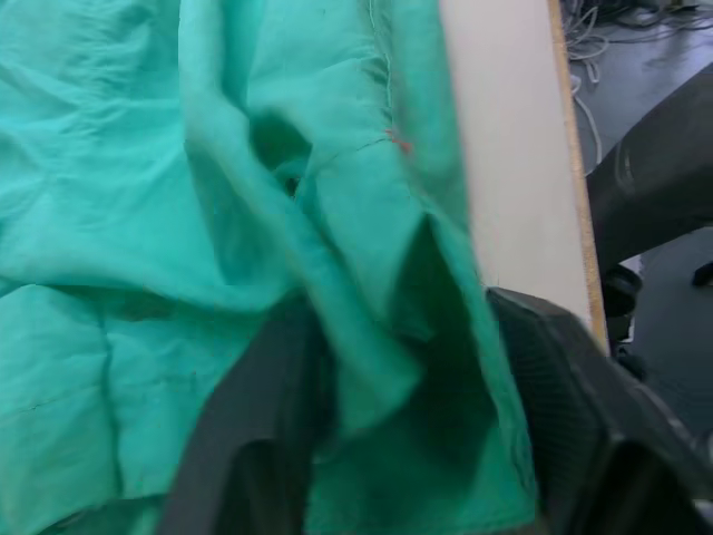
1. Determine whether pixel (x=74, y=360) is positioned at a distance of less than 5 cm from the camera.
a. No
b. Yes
a
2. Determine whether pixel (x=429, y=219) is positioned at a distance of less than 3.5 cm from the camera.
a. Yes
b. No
b
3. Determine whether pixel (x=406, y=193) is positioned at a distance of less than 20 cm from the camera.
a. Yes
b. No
a
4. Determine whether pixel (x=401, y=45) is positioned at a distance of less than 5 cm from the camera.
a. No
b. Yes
a
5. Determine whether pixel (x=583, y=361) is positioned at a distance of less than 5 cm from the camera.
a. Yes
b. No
b
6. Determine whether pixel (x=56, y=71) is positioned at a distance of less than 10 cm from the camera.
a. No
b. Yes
a
